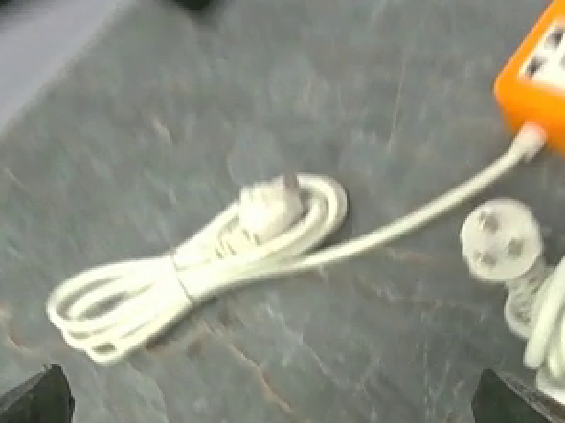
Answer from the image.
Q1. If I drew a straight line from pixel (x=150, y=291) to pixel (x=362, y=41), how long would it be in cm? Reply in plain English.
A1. distance from pixel (x=150, y=291) to pixel (x=362, y=41) is roughly 19.6 cm

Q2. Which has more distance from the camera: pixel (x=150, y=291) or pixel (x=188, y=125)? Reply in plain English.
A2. In this photo, of pixel (x=188, y=125) and pixel (x=150, y=291), the more distant one is pixel (x=188, y=125).

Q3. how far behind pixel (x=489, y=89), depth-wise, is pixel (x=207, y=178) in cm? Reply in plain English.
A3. The depth of pixel (x=207, y=178) exceeds that of pixel (x=489, y=89) by 6.3 cm.

